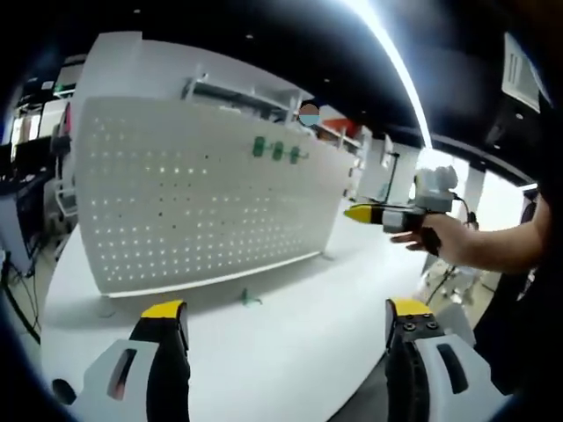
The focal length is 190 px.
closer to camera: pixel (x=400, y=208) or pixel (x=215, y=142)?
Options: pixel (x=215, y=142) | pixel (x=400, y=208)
pixel (x=400, y=208)
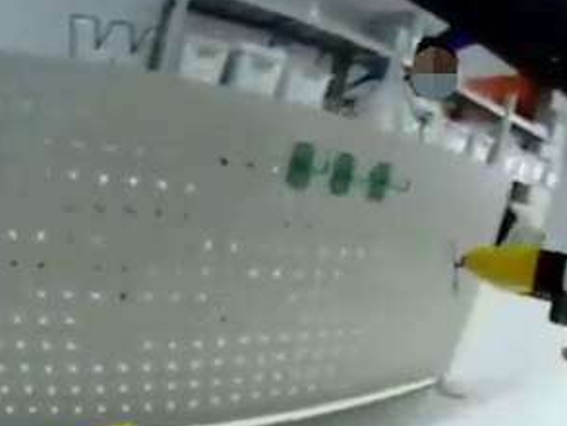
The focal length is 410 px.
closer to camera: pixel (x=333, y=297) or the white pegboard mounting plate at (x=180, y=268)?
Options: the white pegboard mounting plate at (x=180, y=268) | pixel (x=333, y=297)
the white pegboard mounting plate at (x=180, y=268)
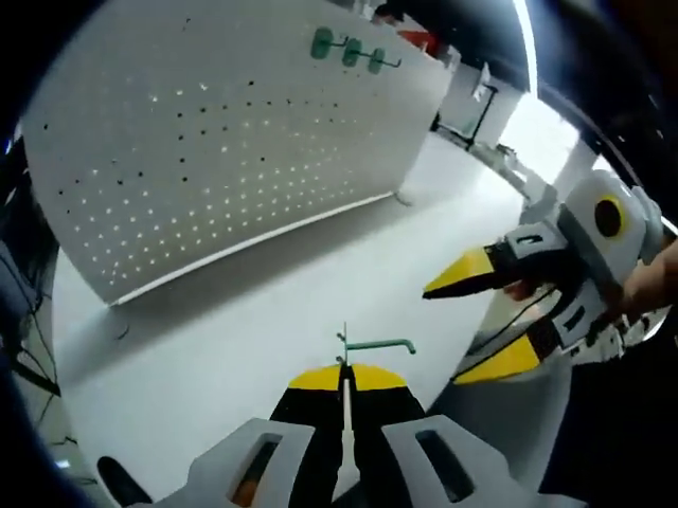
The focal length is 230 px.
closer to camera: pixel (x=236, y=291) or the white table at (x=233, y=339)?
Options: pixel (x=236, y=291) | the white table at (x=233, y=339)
the white table at (x=233, y=339)
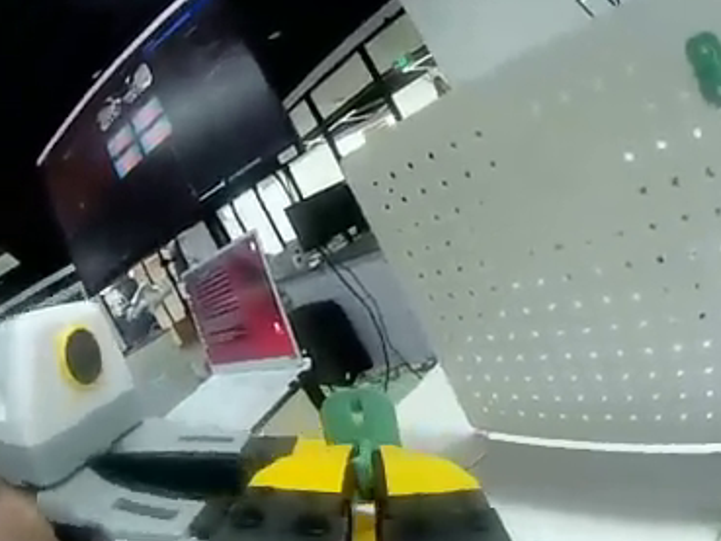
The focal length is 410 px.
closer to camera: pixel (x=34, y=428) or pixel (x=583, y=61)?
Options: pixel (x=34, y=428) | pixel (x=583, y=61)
pixel (x=34, y=428)
